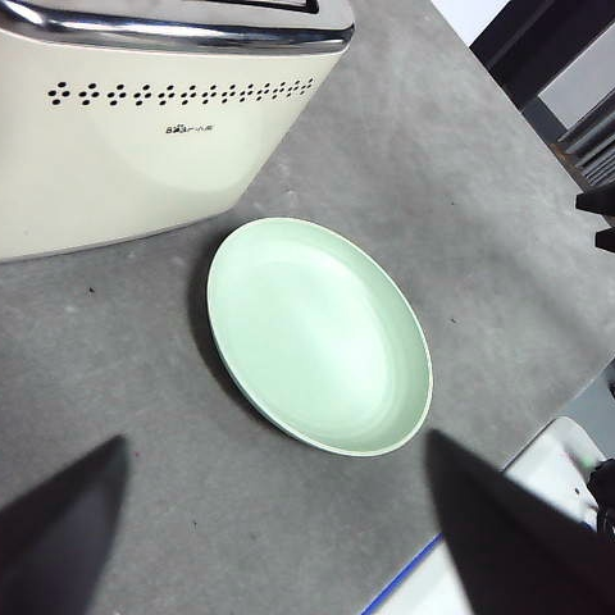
Sharing only one half of the picture, right or left, which half would mostly leave out the toaster?
Options: left | right
right
To centre the toaster by extending the frame, which side should I extend, right or left?
Options: right | left
left
